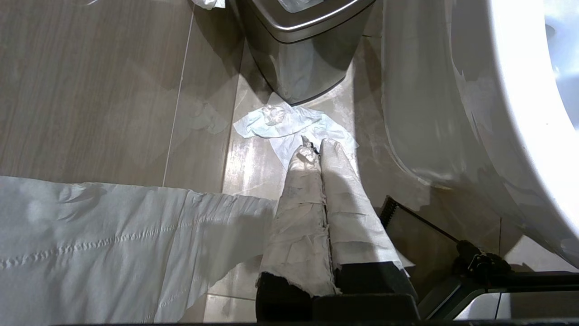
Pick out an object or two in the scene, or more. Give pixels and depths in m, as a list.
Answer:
- long paper strip (91, 240): 0.113 m

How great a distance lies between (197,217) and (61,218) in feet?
0.41

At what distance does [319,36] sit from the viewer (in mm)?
405

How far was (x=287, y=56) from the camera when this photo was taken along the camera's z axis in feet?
1.44

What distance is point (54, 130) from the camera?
207mm

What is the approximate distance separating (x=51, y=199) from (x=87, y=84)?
0.588 ft

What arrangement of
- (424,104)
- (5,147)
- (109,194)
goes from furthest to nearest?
(424,104), (5,147), (109,194)

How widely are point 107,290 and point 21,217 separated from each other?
0.06m

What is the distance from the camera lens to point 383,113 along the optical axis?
2.156 feet

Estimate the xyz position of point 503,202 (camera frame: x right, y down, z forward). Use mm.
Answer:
(215, 35, 292)

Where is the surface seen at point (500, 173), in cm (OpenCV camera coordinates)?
(19.1, 0.5, 26.2)

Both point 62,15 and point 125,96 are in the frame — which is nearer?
point 62,15

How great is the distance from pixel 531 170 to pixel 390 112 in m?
0.42

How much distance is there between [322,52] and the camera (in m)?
0.46

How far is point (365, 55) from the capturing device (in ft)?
2.27

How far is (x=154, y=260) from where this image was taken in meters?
0.17

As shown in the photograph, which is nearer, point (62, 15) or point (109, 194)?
point (109, 194)

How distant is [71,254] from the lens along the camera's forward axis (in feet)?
0.34
